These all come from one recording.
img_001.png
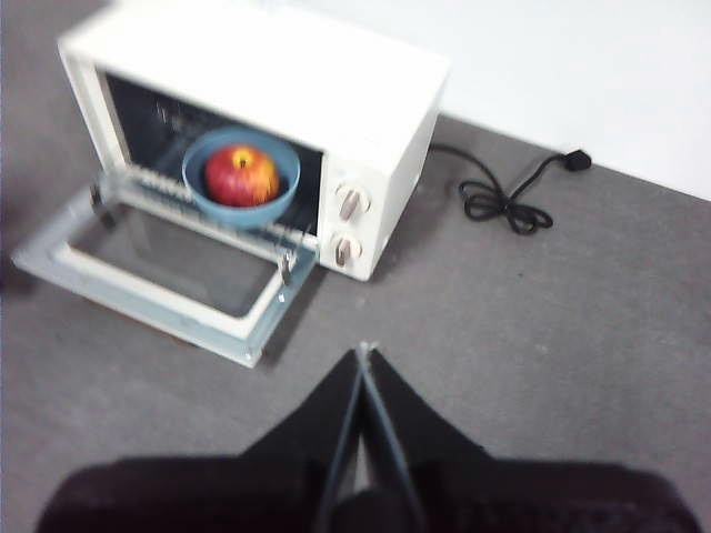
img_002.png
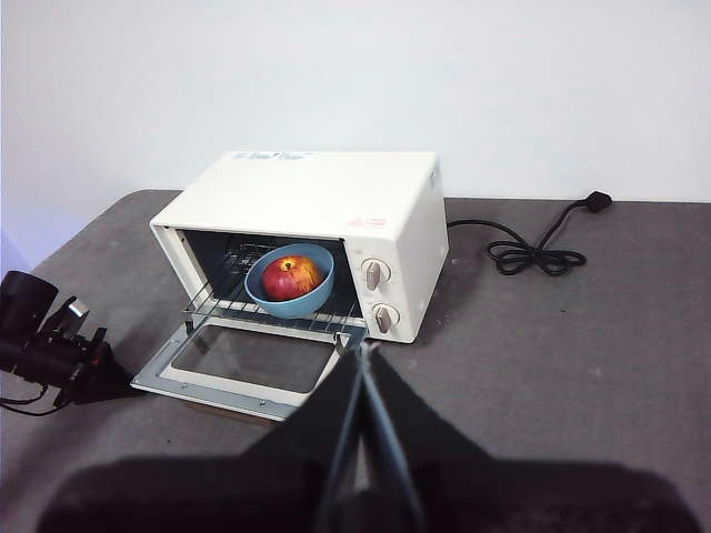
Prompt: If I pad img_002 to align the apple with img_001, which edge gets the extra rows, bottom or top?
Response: bottom

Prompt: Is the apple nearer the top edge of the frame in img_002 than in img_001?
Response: no

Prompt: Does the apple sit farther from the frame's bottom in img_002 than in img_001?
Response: no

